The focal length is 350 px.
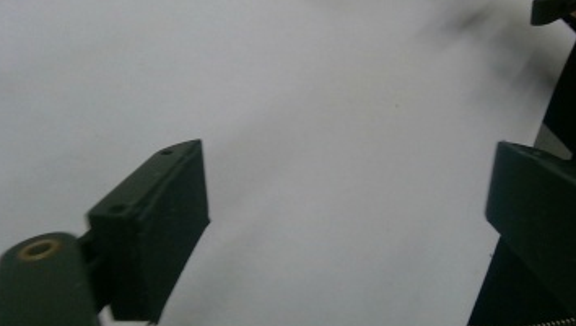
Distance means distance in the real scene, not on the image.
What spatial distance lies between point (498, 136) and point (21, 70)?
0.326 m

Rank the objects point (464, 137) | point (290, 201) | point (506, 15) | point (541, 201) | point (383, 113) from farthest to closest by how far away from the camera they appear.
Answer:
point (506, 15)
point (464, 137)
point (383, 113)
point (290, 201)
point (541, 201)

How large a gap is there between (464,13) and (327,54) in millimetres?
200

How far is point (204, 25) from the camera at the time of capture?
226mm

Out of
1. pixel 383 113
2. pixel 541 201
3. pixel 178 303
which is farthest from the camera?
pixel 383 113

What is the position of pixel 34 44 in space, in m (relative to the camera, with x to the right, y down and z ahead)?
(-0.126, -0.059, 0.183)

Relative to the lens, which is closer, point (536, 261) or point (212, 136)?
point (536, 261)

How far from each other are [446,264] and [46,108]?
0.761ft

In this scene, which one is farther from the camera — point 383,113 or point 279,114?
point 383,113

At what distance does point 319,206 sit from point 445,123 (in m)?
0.138

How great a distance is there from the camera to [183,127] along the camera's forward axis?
19.1cm

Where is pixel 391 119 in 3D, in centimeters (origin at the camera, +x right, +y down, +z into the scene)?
(7.5, -3.1, 24.9)

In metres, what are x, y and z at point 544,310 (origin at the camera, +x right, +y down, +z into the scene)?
(0.160, 0.092, 0.211)

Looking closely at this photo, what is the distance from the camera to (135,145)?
0.584 ft

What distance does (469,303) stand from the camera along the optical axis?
0.205m

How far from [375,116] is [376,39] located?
7.9 centimetres

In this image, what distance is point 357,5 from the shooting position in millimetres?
293

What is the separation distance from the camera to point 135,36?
0.672 ft

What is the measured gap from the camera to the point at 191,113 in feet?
0.643

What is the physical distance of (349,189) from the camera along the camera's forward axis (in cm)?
21.1

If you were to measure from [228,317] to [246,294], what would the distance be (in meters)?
0.012

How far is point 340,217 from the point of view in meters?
0.201

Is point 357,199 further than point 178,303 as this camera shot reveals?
Yes
